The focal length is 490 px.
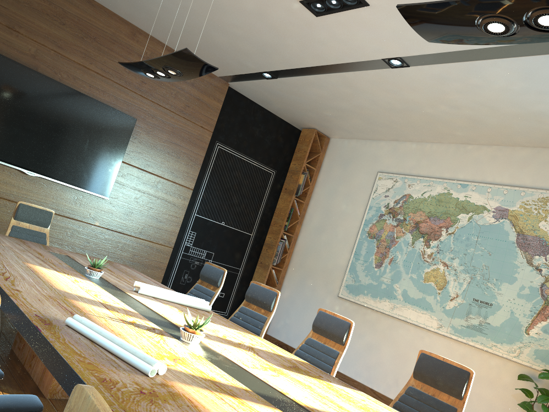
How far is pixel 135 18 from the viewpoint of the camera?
6.33m

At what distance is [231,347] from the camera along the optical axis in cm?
290

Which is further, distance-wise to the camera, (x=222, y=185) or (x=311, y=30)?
(x=222, y=185)

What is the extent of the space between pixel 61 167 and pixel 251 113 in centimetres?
320

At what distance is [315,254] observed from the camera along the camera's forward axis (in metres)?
8.13

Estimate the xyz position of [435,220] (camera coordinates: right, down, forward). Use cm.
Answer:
(223, 20, 674)

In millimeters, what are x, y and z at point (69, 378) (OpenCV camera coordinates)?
(-724, 608, 1694)

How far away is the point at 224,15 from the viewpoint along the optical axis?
541 cm

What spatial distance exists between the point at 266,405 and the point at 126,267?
3.54 meters

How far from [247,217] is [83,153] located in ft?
9.80

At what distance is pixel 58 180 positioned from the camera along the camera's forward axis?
6.12m

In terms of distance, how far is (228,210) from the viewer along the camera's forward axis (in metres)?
8.07

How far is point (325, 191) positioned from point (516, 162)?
3.12 metres

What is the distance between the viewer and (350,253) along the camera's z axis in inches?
300

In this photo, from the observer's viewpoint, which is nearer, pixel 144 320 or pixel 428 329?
pixel 144 320

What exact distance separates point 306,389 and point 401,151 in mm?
5658

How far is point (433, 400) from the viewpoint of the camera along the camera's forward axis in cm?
308

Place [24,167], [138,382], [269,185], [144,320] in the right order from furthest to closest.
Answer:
[269,185]
[24,167]
[144,320]
[138,382]

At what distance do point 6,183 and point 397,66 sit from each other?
466 centimetres

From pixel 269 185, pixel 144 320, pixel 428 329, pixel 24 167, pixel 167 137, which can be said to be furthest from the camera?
pixel 269 185

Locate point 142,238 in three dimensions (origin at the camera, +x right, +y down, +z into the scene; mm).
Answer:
(-1908, 465, 7024)

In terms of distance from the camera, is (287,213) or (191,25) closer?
(191,25)

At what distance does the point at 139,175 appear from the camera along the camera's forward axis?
687cm
